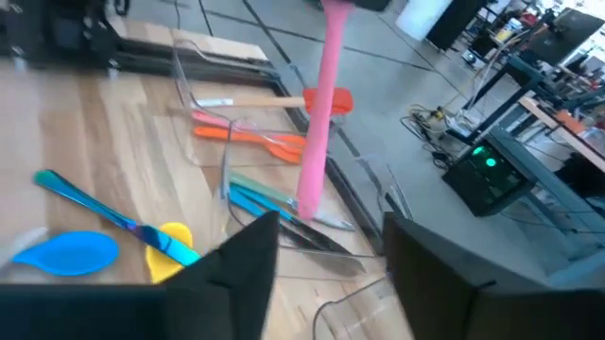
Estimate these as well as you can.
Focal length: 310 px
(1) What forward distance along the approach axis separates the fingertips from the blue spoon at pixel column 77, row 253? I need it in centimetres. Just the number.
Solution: 14.6
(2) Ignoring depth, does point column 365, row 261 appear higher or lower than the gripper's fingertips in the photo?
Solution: lower
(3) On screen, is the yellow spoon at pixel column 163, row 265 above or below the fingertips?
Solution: below
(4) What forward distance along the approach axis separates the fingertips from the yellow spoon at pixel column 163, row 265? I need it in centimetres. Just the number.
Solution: 16.7
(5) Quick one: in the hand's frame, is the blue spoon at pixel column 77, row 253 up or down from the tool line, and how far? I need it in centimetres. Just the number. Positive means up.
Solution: -11.9
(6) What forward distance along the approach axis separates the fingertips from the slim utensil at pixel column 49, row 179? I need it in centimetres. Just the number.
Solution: 20.5
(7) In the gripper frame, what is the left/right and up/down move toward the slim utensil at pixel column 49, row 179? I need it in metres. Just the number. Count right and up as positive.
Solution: (-0.281, -0.068)
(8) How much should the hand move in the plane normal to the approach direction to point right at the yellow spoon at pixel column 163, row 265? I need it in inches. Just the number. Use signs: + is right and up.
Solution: (-6.1, -5.8)
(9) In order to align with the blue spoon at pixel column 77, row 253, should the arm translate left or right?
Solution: left
